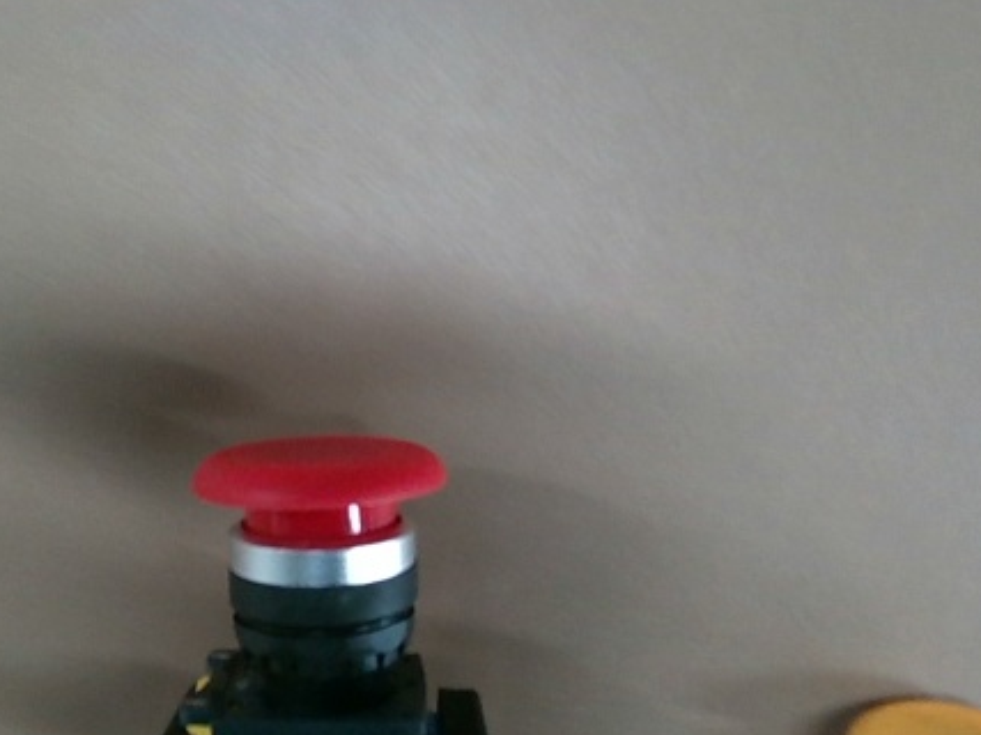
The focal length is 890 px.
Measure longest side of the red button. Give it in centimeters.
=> 3.7 centimeters
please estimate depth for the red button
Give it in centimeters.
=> 13.3 centimeters
